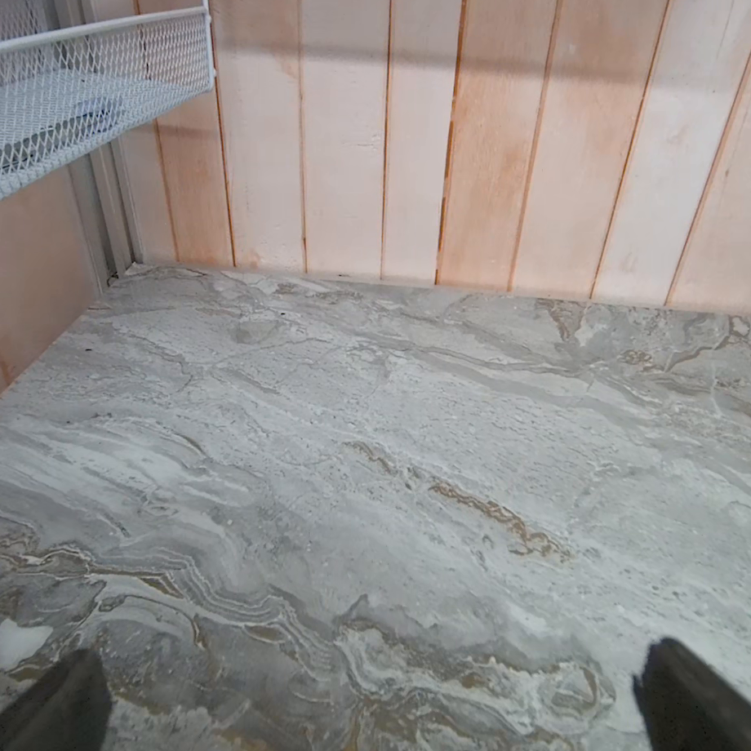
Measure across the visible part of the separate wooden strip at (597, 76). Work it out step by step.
Physical size ≈ 6.9 cm
Edges: (550, 65), (645, 88)
Size in the image = √((645 − 550)² + (88 − 65)²) = 98 px
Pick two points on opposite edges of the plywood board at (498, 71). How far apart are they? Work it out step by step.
Physical size ≈ 6.1 cm
Edges: (458, 66), (544, 77)
Size in the image = √((544 − 458)² + (77 − 66)²) = 87 px
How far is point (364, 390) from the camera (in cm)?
34.1
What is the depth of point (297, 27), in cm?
38.7
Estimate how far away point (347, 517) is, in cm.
26.3
